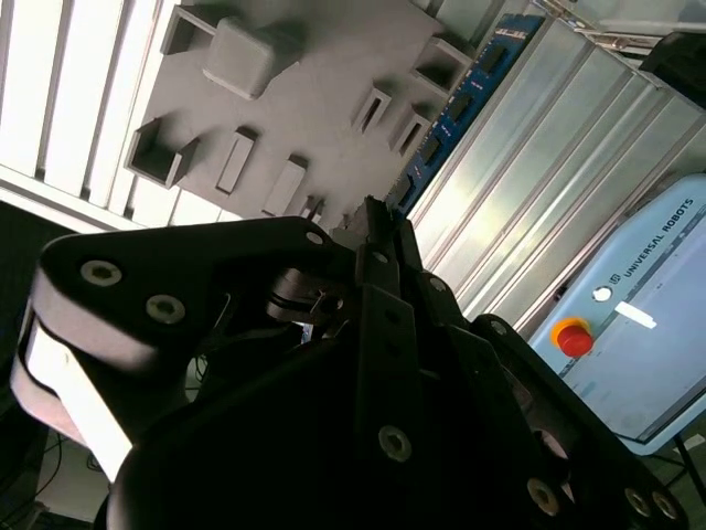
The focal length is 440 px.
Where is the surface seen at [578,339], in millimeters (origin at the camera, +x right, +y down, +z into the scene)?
(209, 71, 399)

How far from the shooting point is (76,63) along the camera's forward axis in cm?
33.6

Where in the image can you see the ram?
[463, 105]

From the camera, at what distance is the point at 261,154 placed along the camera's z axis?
364 millimetres

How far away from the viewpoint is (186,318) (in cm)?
7.4

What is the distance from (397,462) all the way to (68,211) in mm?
438

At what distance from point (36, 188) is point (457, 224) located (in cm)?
38.3

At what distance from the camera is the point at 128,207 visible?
40.0 cm

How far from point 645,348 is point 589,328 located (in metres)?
0.073

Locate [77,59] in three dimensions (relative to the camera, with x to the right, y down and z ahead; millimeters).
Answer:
(-212, -157, 334)

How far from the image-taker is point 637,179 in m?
0.376

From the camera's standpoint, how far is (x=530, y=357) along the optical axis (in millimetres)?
114

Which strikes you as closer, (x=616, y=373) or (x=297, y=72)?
(x=297, y=72)

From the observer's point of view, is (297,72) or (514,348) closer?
(514,348)

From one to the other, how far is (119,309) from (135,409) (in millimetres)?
16

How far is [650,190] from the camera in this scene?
38.1cm

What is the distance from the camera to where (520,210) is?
39.3cm
